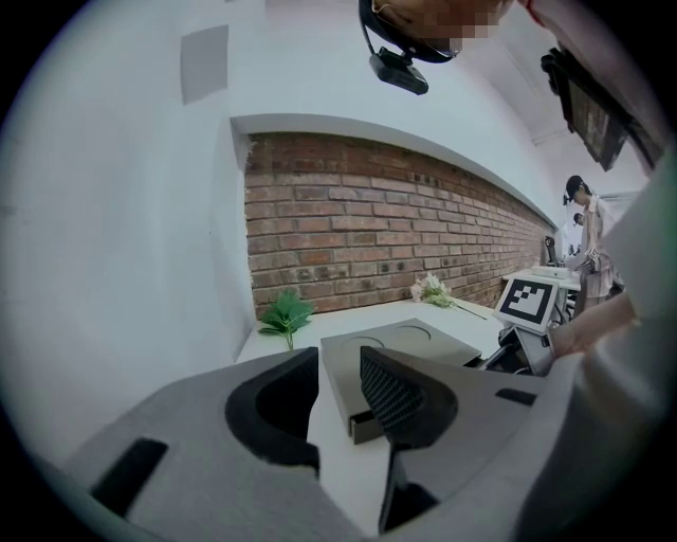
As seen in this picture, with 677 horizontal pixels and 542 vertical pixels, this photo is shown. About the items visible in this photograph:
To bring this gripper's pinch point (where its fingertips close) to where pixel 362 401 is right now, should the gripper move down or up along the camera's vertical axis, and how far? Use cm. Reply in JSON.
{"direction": "down", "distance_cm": 10.3}

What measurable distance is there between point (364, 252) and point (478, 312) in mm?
472

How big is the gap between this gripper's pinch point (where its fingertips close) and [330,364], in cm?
15.6

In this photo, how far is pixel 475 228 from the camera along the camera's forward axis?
79.5cm

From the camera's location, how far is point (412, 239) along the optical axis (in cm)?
66.6

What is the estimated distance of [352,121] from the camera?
42.0 centimetres

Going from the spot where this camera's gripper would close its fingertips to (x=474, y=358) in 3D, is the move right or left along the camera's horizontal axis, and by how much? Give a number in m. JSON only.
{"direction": "right", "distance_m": 0.208}

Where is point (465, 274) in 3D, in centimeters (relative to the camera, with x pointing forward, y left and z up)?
(78.5, -73.1, -3.1)

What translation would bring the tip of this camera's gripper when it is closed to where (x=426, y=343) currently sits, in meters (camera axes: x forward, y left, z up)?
(0.149, -0.153, -0.084)

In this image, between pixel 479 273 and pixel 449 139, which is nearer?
pixel 449 139

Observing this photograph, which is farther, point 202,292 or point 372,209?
point 372,209

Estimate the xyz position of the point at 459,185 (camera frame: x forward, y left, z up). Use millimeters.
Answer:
(744, -704, 492)

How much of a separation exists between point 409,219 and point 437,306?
0.385 meters

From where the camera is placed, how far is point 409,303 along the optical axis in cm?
61.4

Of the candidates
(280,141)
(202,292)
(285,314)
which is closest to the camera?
(202,292)

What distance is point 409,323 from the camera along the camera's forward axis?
34.4 centimetres

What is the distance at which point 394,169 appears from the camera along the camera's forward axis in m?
0.624

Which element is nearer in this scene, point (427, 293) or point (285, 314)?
point (285, 314)

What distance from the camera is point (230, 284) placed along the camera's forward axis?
0.375 metres

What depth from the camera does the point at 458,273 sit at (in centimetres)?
76.5

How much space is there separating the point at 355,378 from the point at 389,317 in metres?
0.343

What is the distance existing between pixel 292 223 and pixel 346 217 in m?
0.200

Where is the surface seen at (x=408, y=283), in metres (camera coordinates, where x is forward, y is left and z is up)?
(0.674, -0.307, -0.061)

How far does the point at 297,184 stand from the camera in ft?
1.733

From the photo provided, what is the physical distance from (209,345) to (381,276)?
0.592m

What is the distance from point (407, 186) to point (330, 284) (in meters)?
0.555

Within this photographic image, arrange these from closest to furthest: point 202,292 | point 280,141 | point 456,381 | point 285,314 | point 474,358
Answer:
point 456,381, point 474,358, point 202,292, point 285,314, point 280,141
